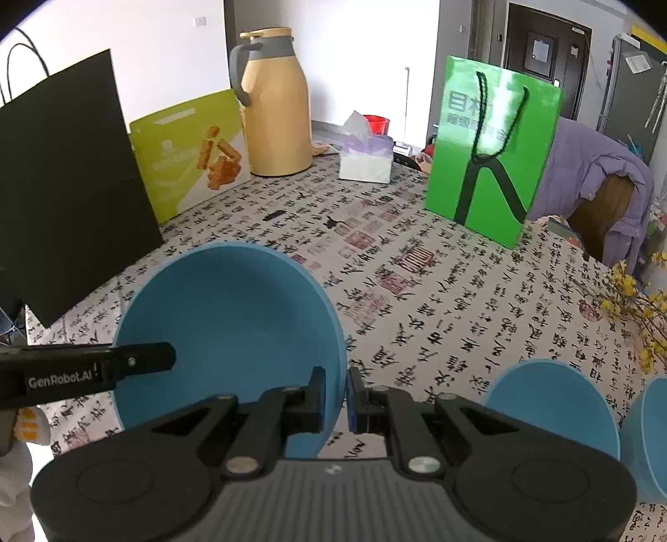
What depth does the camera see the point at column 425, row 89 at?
88.1 in
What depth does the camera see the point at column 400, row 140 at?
109.0 in
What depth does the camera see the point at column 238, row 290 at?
7.6 in
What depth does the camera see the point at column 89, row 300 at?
15.0 in
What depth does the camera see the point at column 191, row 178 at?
20.0 in
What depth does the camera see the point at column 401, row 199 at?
21.9 in
